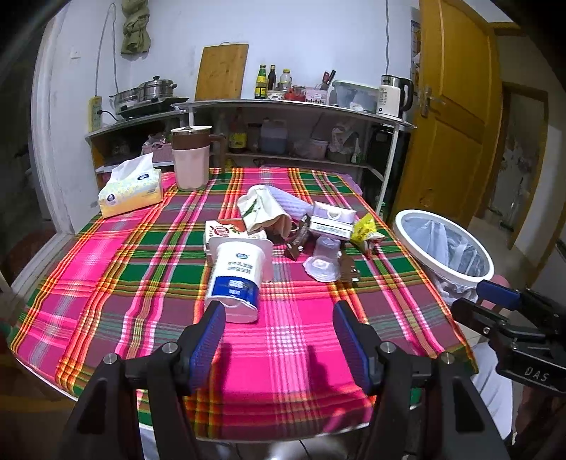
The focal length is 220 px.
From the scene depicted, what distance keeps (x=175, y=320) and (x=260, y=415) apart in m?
0.117

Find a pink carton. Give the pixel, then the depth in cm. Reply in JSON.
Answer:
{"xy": [226, 230], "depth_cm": 25.8}

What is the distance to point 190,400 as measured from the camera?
0.406 feet

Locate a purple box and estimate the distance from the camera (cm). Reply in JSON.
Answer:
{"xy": [333, 222], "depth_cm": 24.5}

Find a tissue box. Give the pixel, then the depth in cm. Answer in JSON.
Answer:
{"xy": [131, 187], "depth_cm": 32.5}

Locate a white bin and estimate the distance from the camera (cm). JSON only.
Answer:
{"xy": [445, 248], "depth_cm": 42.0}

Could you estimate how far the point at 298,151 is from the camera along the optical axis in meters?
1.213

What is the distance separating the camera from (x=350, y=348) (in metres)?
0.085

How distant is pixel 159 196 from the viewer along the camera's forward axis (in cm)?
36.4

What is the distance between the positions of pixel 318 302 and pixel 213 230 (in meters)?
0.145

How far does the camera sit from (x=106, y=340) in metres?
0.146

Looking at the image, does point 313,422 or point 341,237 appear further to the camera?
point 341,237

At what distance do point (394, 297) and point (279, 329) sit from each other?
0.140m

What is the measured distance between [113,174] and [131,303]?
13.11 inches

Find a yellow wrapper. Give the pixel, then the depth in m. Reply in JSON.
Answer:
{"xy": [364, 230], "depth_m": 0.287}

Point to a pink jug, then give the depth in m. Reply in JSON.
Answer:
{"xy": [191, 159], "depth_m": 0.390}

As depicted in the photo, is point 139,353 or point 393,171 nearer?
point 139,353

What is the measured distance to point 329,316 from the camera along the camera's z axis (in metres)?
0.204

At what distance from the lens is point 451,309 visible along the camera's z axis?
0.123 meters

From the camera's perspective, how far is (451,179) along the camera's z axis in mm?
1017

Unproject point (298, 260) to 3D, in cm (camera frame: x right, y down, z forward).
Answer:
(2.2, 1.6, 27.2)

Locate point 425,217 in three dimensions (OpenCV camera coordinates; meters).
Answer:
(0.341, -0.071, 0.428)

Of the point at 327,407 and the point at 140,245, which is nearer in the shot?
the point at 327,407
